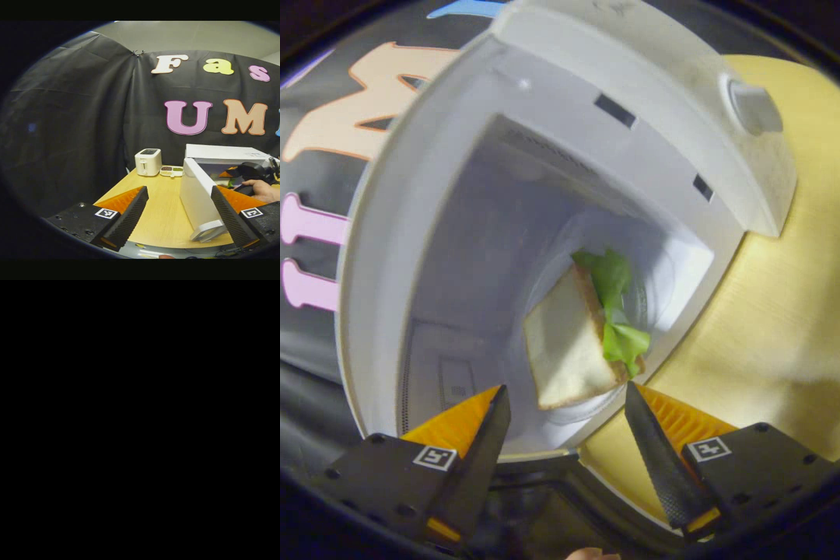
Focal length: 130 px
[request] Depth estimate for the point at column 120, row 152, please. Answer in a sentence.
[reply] I'd say 0.92 meters.
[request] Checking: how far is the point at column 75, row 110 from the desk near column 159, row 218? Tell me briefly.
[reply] Estimated: 0.71 meters.
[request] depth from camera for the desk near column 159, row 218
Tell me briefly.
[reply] Roughly 0.38 meters.
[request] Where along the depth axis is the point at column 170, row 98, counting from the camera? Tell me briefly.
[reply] Looks like 0.73 meters.
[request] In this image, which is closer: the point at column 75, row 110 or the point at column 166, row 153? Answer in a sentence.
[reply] Pretty sure it's the point at column 75, row 110.
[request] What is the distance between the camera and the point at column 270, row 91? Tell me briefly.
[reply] 0.44 meters.
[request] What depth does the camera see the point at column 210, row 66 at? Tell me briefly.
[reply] Roughly 0.59 meters from the viewpoint.
